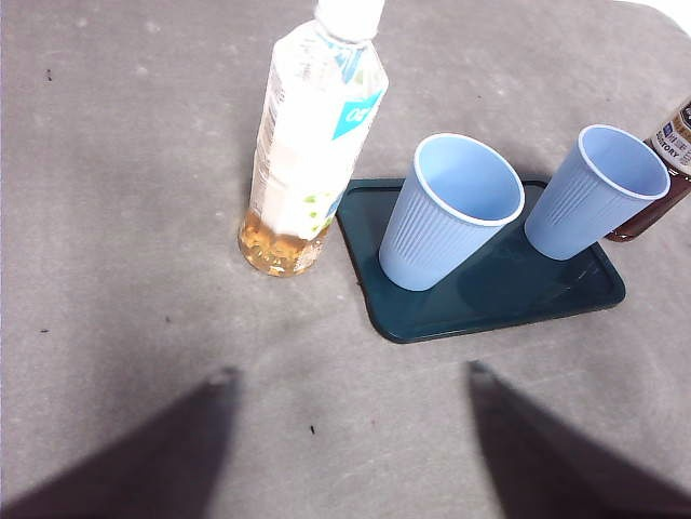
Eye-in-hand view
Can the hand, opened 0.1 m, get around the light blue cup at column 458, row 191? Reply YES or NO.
YES
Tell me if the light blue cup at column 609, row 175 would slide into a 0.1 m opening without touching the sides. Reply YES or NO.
YES
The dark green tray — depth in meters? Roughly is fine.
0.44
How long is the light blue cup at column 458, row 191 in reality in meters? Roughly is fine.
0.12
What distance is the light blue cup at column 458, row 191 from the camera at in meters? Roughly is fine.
0.38
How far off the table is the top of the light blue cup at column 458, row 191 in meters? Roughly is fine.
0.11
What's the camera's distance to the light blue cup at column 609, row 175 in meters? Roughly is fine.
0.44
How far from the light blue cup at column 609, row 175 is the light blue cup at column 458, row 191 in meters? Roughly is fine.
0.16
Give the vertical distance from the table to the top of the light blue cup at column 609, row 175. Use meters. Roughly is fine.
0.11
